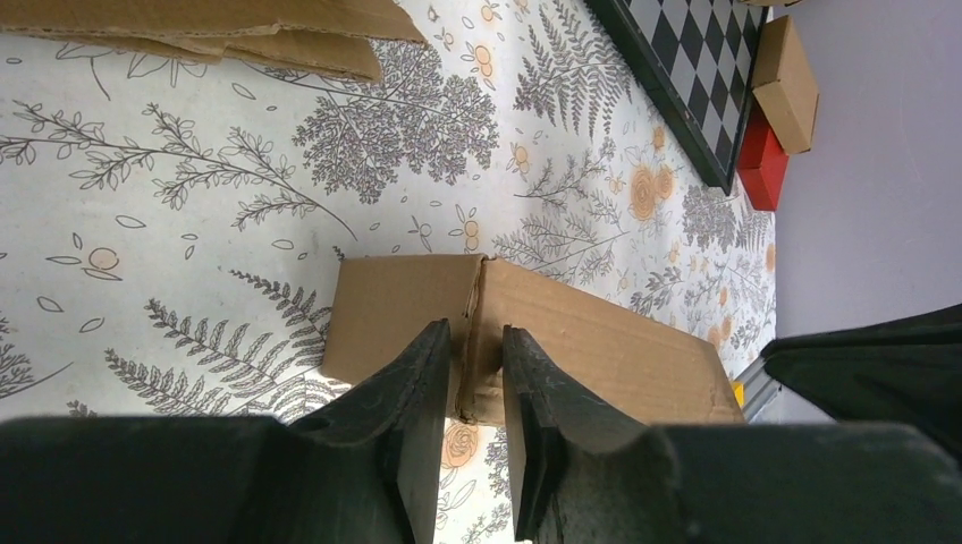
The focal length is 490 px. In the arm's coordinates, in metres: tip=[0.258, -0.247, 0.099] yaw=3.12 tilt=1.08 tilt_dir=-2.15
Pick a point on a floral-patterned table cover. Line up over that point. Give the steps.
Floral-patterned table cover: at (202, 178)
Going straight down, the gripper lands at: (395, 325)
Gap right in the image ≈ -0.051 m
Gap up in the image ≈ 0.053 m
Image right, in the arm's axes = (cos(yaw), sin(yaw)) = (cos(3.12), sin(3.12)) = (-1.000, 0.022)
Image up, in the arm's axes = (-sin(yaw), cos(yaw)) = (-0.022, -1.000)
Move = gap right × image right + gap up × image up = -0.051 × (-1.000, 0.022) + 0.053 × (-0.022, -1.000) = (0.050, -0.054) m
Goal = tip + move = (0.258, -0.247) + (0.050, -0.054) = (0.308, -0.301) m
Distance to move = √(0.050² + (-0.054)²) = 0.074 m
Lined up before the move (within 0.02 m)? 0.074 ≥ 0.02, so no
